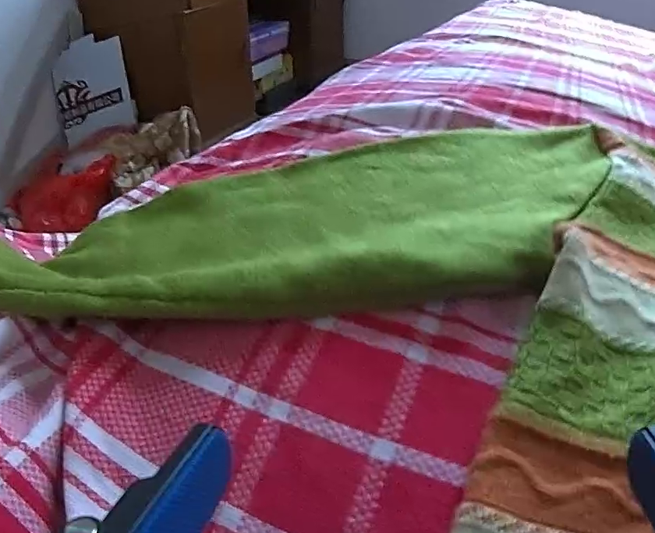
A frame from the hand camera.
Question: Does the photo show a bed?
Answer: yes

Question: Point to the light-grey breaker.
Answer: I don't see any light-grey breaker in this image.

